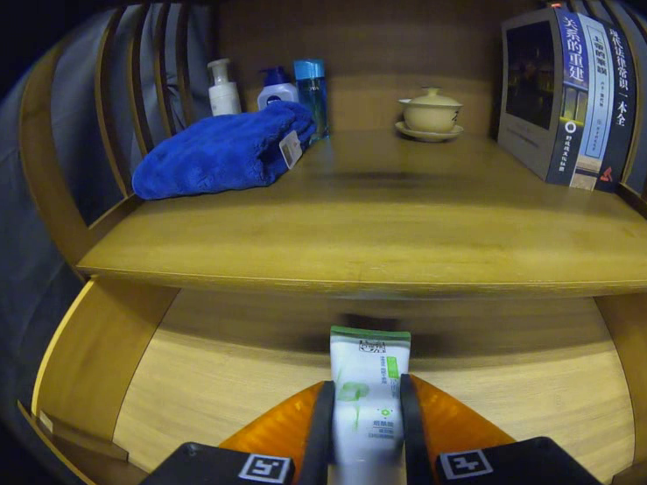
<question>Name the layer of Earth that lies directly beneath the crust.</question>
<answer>The mantle</answer>
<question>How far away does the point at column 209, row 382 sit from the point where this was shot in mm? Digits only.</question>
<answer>231</answer>
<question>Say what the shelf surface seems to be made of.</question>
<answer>The shelf seems to be made of wood.</answer>
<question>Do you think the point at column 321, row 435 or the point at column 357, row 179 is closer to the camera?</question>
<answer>point at column 321, row 435</answer>
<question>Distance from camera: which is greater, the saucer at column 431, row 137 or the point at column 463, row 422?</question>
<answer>saucer at column 431, row 137</answer>
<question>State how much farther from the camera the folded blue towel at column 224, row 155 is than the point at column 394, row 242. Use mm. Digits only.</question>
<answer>72</answer>
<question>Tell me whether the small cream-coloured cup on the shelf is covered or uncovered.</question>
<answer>The cup is covered with a lid.</answer>
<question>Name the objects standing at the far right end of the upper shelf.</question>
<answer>They are books with Chinese writing on their spines.</answer>
